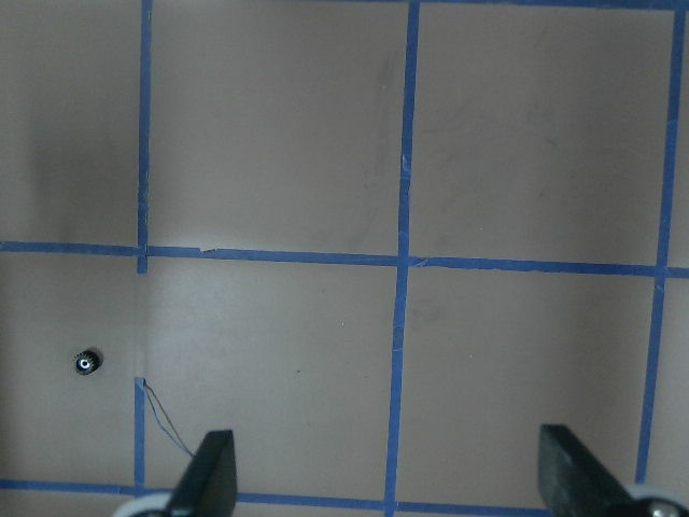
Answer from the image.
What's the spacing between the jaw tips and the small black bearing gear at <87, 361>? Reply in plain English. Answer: From the fingertips, the distance to the small black bearing gear at <87, 361> comes to 16.1 in.
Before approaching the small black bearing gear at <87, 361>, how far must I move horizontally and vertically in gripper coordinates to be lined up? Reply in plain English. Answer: Aligning the claw with the small black bearing gear at <87, 361> in the tool frame takes 10.2 in to the left and 2.9 in down.
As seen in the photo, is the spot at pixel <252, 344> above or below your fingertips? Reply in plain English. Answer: The spot at pixel <252, 344> appears above the fingertips in the photo.
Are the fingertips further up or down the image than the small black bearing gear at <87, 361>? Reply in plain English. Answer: In the image, the fingertips appear further down.
